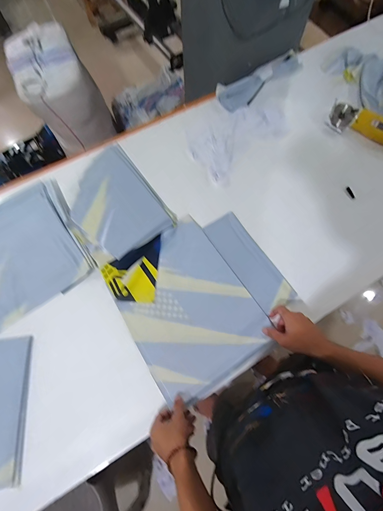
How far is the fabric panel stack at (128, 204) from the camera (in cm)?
74.5
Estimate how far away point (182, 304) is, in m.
0.64
